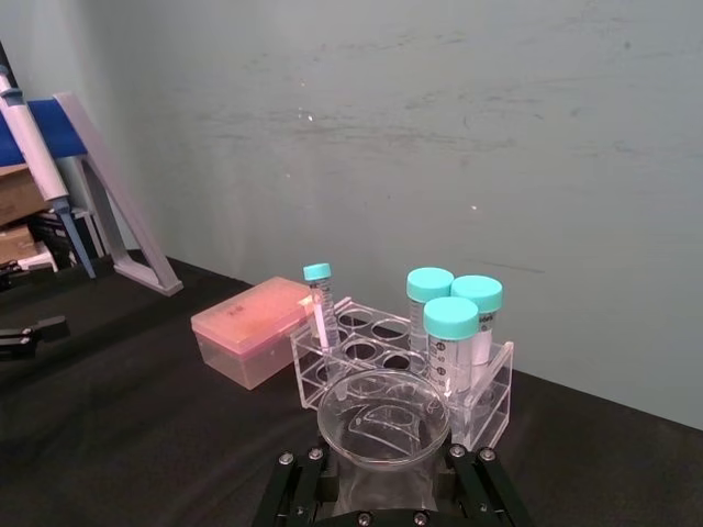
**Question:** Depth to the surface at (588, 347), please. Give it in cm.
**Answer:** Depth: 63.9 cm.

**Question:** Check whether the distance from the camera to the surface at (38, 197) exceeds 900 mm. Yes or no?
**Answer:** Yes

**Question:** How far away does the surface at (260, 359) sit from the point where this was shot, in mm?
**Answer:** I'd say 404 mm.

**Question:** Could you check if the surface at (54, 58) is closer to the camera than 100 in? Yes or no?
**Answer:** Yes

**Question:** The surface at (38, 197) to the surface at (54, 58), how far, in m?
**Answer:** roughly 0.447 m

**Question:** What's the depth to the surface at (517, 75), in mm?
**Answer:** Roughly 558 mm from the viewpoint.

